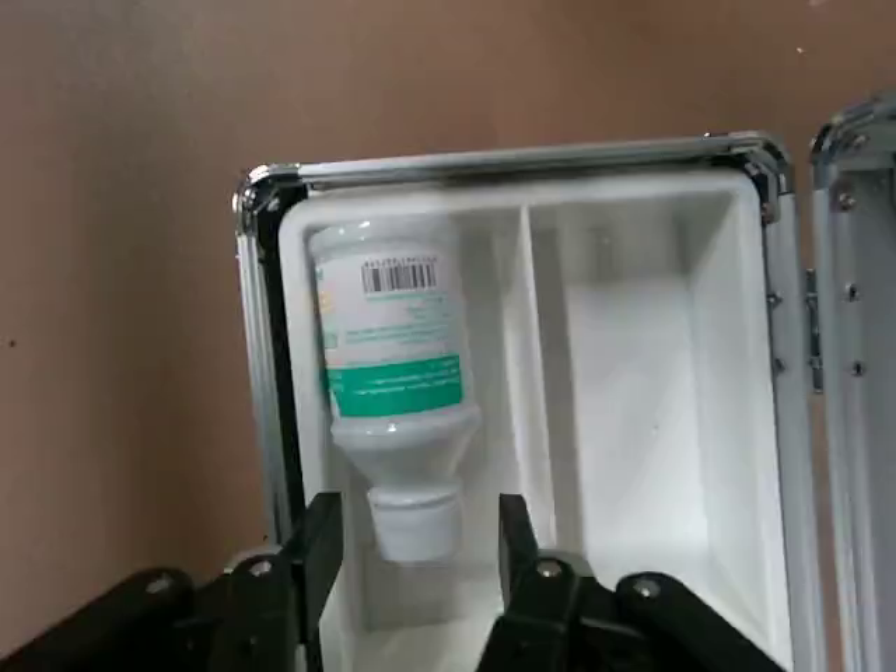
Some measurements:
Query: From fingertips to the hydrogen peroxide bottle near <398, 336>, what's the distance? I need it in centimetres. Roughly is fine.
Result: roughly 5 cm
